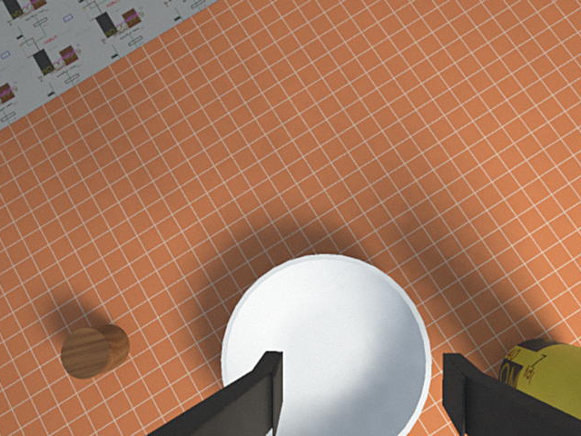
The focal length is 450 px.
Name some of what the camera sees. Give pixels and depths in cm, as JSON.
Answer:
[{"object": "bowl", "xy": [334, 347], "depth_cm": 27.5}, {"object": "cylinder", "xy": [94, 351], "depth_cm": 26.8}]

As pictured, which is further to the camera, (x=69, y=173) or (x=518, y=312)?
(x=69, y=173)

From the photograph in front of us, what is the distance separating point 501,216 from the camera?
27.9 centimetres

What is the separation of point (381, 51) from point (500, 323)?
0.20 metres

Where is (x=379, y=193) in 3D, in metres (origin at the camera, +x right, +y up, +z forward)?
(0.058, 0.016, 0.290)

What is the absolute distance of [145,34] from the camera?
129.4cm

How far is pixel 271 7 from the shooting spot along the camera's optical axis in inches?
12.54

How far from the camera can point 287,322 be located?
0.28 meters

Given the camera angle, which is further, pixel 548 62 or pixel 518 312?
pixel 548 62

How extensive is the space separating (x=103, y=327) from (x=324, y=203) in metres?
0.16

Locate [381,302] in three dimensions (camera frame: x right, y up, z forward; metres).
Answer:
(0.055, -0.051, 0.267)

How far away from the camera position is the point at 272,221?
0.29 m

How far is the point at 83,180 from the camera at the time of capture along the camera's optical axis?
0.31m

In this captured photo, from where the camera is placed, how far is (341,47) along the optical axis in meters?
0.31

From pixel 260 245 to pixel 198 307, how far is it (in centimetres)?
5.6

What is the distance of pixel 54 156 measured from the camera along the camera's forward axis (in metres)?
0.32

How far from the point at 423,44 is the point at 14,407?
0.36 metres
